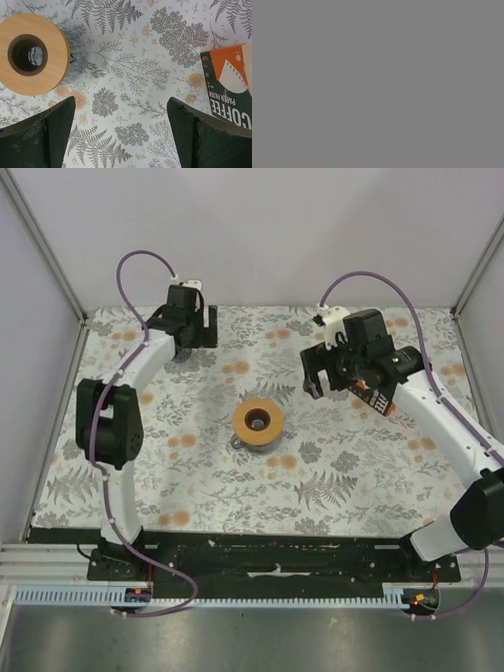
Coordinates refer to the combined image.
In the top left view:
[request] In the direction the fingers point, how far is the orange-and-black filter carton at (227, 89) ahead of the jaws, in millimetres? Leave out the unit.
[reply] 69
[request] To center the gripper on the orange-and-black filter carton at (227, 89), go left or right?
[reply] right
